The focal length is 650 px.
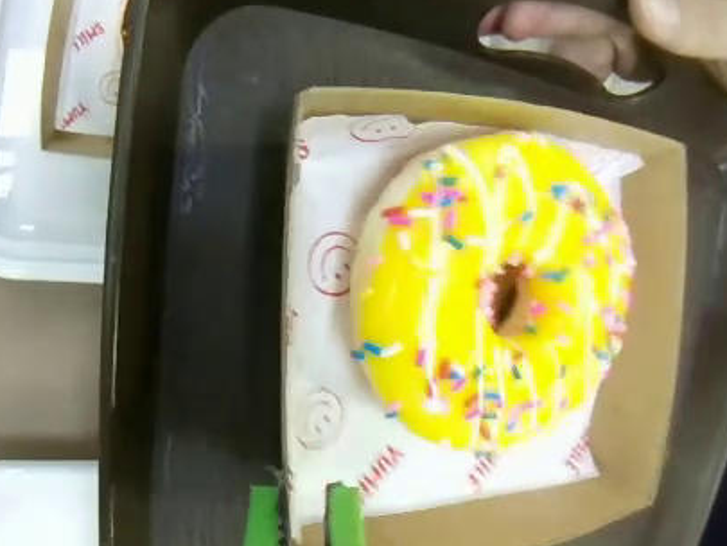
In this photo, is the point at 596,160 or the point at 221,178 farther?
the point at 596,160

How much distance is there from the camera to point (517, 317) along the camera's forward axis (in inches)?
7.44

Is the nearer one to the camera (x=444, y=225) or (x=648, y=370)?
(x=444, y=225)

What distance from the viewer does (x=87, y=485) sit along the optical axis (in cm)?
33.1

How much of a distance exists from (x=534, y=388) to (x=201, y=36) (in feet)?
0.436

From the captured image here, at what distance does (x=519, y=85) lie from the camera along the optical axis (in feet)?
0.685

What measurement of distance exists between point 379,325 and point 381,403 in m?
0.034

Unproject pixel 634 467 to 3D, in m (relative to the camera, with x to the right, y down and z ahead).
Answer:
(0.105, 0.071, 0.227)

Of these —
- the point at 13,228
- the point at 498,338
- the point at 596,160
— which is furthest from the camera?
the point at 13,228

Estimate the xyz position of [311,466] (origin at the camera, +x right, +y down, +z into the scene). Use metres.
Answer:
(-0.014, 0.055, 0.179)

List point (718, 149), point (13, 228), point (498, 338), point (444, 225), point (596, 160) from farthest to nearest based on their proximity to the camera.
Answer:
point (13, 228) → point (718, 149) → point (596, 160) → point (498, 338) → point (444, 225)

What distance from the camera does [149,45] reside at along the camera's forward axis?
12.9 cm

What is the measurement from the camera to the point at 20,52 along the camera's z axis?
0.289 m

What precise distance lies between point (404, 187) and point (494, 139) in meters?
0.031

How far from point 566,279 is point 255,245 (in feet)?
0.290

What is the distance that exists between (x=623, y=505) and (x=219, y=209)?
7.15 inches

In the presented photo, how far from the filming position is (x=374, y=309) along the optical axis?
16.5 cm

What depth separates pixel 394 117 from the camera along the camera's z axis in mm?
174

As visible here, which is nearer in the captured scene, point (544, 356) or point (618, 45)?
point (544, 356)

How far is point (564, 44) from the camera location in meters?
0.211

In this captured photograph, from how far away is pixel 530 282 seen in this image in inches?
7.33

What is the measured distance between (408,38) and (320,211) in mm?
62

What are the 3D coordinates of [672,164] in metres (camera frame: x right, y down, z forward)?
(0.107, -0.040, 0.208)
